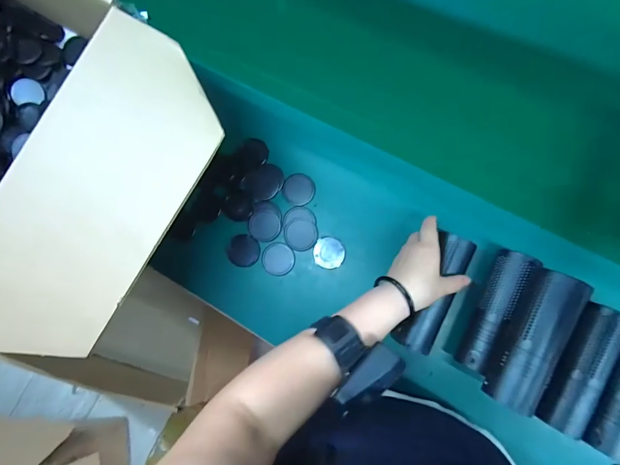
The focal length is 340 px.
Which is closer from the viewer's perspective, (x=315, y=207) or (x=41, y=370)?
(x=315, y=207)

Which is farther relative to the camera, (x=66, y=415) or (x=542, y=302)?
(x=66, y=415)

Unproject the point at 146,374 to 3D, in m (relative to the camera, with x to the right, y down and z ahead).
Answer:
(-0.533, 0.463, 1.095)

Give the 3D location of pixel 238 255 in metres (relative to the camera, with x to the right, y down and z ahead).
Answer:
(-0.114, 0.037, 0.531)

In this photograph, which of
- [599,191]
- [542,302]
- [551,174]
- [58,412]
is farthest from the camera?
[58,412]

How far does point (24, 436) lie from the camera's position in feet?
3.31

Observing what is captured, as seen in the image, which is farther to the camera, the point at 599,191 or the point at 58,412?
the point at 58,412

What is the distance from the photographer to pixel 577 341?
1.355ft

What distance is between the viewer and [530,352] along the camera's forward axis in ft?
1.23

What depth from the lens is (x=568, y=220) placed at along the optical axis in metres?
0.51

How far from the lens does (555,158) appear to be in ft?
1.77

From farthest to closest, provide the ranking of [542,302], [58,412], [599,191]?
[58,412] > [599,191] > [542,302]

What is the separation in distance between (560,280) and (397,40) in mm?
528

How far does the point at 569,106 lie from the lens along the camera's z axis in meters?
0.53

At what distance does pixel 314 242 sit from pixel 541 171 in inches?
15.50

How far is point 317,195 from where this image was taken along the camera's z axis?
0.53m

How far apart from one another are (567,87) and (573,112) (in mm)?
43

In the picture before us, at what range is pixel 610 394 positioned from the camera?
1.327 ft

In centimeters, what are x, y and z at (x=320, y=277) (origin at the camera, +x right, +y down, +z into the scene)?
(1.6, 6.9, 51.3)

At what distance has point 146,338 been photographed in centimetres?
107.2

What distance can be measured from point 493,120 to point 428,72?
0.15 m

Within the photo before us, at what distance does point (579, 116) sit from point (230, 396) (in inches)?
24.40

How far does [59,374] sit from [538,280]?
3.874 feet
